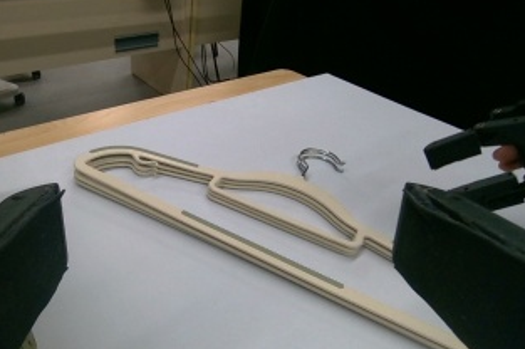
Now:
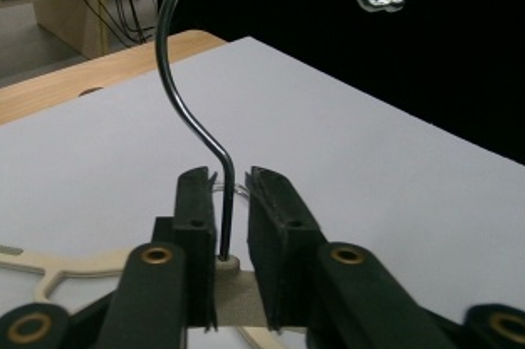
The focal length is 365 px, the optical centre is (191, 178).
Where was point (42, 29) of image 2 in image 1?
[136, 78]
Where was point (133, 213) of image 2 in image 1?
[259, 158]
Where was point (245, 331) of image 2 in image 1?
[335, 212]
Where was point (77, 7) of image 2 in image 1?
[170, 59]
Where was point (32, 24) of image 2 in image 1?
[128, 74]
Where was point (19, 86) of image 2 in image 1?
[167, 94]
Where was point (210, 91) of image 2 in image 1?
[301, 101]
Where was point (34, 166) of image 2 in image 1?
[194, 131]
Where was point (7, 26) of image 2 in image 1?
[108, 74]
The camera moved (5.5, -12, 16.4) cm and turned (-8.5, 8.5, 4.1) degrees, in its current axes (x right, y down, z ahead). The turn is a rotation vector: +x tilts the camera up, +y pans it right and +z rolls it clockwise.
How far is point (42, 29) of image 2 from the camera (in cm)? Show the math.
Match in image 1: (136, 78)
Lens distortion: small
Without the rotation = (136, 78) rotated by (8.5, -8.5, -4.1) degrees = (64, 19)
Shift in x = 64 - 42 = 22 px
Pixels from centre = 64 - 191 = -127 px
Depth = (focal length * move right - pixels from centre * move ahead) / shift = (365 * 5.5 - (-127) * 16.4) / 22 = (2007.5 - (-2082.8)) / 22 = 4090.3 / 22 = 185.9 cm
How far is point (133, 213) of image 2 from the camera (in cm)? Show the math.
Match in image 1: (259, 158)
Lens distortion: small
Without the rotation = (259, 158) rotated by (8.5, -8.5, -4.1) degrees = (201, 101)
Shift in y = 101 - 213 = -112 px
Pixels from centre = 101 - 178 = -77 px
Depth = (focal length * move down - pixels from centre * move ahead) / shift = (365 * (-12) - (-77) * 16.4) / (-112) = (-4380 - (-1262.8)) / (-112) = -3117.2 / (-112) = 27.8 cm
